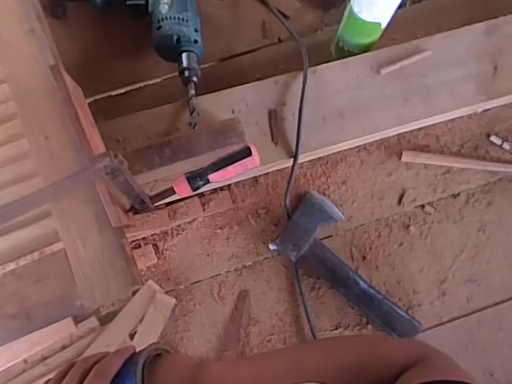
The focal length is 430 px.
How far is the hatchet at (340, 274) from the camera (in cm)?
67.2
